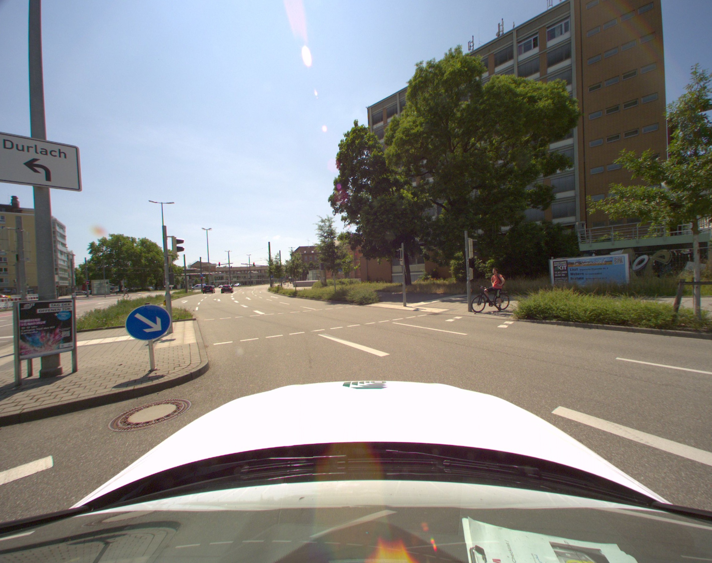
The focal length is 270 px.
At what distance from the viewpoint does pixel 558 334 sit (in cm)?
691

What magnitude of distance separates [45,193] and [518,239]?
22.2 metres

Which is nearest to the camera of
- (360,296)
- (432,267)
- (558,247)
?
(360,296)

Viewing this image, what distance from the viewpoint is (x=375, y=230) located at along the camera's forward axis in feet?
67.5

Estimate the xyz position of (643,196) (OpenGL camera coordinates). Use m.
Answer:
(7.89, 2.29, -7.44)

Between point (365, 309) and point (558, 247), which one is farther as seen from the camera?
point (558, 247)

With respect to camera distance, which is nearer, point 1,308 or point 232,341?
point 232,341

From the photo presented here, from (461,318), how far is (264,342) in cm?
716

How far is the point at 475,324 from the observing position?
8.83 metres

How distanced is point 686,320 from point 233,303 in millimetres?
25875

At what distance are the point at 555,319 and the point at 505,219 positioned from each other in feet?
40.3

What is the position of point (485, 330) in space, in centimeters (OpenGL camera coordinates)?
(363, -146, -779)

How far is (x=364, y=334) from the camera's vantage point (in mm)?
7724

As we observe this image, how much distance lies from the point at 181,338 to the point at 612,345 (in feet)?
35.5

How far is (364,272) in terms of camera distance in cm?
4509

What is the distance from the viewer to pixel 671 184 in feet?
21.5

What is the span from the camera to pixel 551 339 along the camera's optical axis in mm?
6386

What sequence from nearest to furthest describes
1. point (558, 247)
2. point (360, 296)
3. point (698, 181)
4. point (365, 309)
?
point (698, 181)
point (365, 309)
point (360, 296)
point (558, 247)

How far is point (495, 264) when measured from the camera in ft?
84.3

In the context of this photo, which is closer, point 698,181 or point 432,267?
point 698,181

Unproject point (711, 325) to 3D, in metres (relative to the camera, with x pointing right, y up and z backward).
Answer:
(8.21, -1.06, -6.23)

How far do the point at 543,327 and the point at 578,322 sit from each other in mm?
1020

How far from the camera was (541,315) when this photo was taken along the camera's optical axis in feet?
28.8
